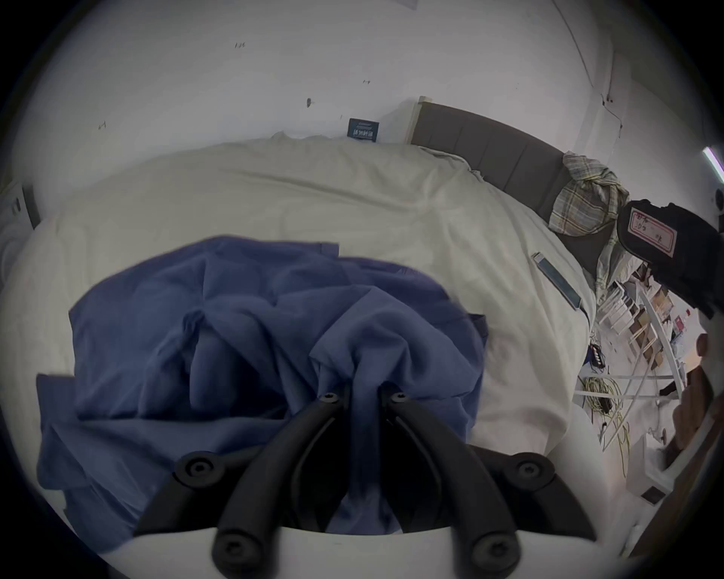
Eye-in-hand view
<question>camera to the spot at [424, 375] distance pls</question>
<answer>around 11.0 centimeters</answer>
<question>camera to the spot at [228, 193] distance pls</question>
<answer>around 28.6 centimeters</answer>
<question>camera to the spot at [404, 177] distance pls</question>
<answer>around 47.4 centimeters</answer>
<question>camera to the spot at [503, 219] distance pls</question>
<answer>around 47.3 centimeters</answer>
